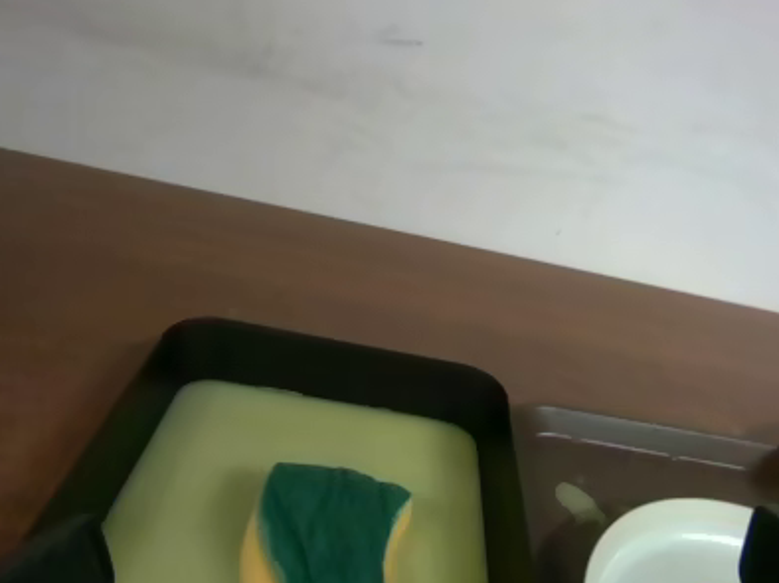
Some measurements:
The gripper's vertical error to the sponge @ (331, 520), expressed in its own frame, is 12.3 centimeters down.
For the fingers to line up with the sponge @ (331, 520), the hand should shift 4.1 centimeters left.
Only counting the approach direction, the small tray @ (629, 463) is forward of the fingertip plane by 24.5 centimeters.
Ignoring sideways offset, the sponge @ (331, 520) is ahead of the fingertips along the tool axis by 13.3 centimeters.
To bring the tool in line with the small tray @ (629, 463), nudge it right.
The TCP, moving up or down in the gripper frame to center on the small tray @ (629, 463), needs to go 18.3 centimeters down.
